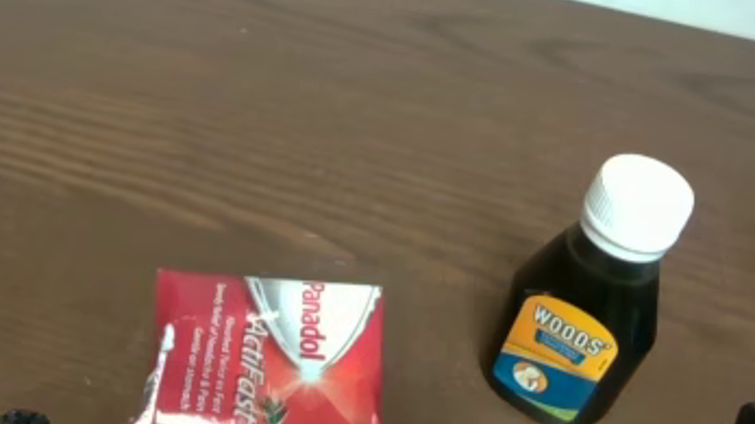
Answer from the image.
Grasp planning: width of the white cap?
1.2 inches.
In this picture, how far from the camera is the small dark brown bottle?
9.6 inches.
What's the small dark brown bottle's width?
1.9 inches.
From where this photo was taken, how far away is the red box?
9.2 inches.
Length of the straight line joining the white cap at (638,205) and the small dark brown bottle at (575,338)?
2.2 inches.
